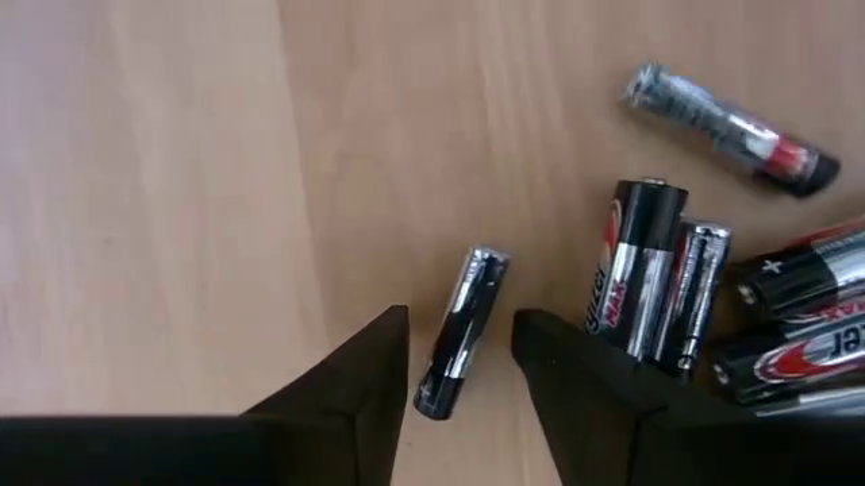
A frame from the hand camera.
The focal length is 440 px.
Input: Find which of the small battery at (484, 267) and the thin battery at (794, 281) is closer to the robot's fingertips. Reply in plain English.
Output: The fingertips lie closer to one of the small battery at (484, 267) and the thin battery at (794, 281): the small battery.
